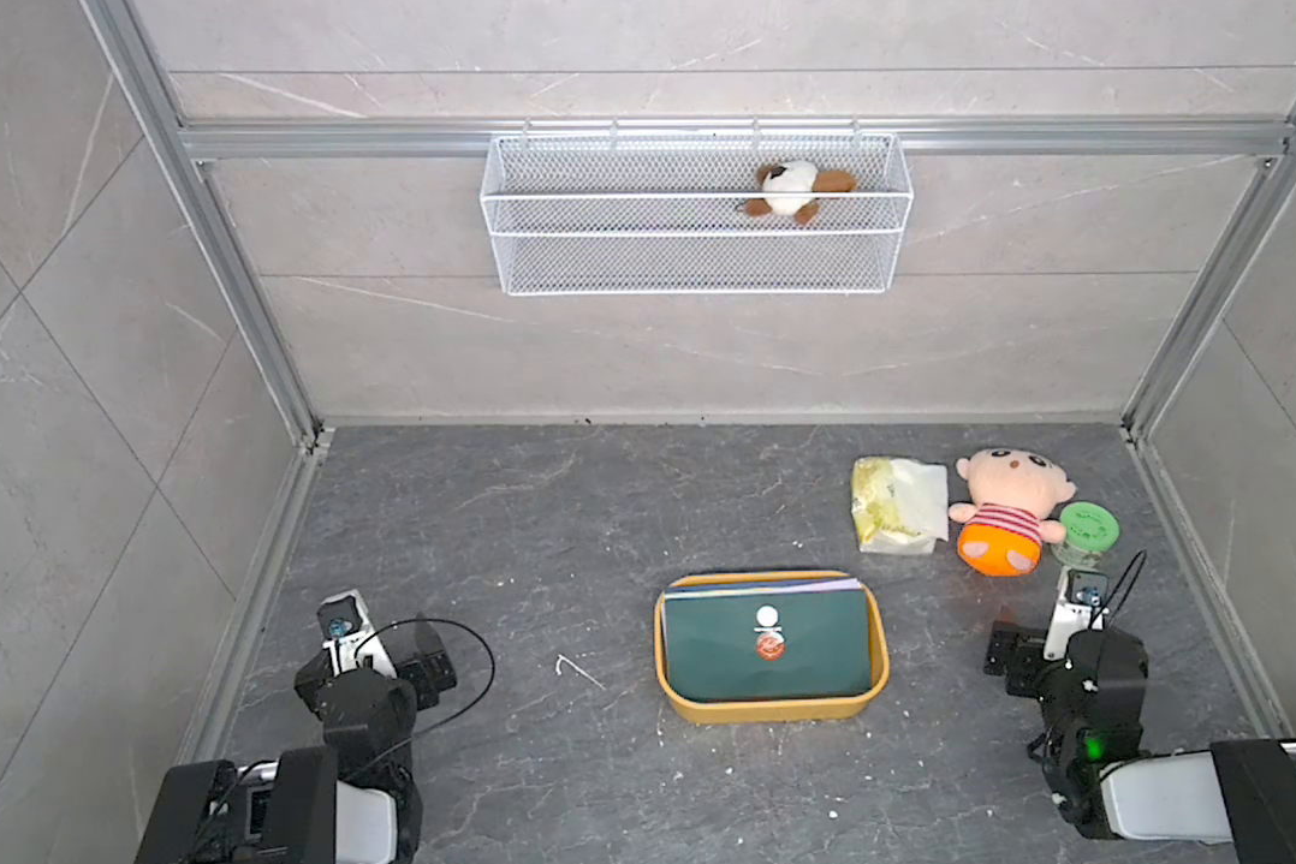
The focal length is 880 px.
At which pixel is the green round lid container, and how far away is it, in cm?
(1092, 530), 104.9 cm
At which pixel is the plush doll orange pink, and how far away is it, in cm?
(1005, 525), 104.3 cm
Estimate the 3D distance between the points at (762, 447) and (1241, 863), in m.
0.777
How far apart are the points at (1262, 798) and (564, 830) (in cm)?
60.7
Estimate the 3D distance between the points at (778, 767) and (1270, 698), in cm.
59.2
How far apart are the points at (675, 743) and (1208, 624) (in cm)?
66.4
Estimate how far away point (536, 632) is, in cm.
101.7
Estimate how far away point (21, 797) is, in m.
0.750
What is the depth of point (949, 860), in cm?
85.4
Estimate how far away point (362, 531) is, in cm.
111.7
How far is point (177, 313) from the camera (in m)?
0.974
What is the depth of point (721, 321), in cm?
114.3
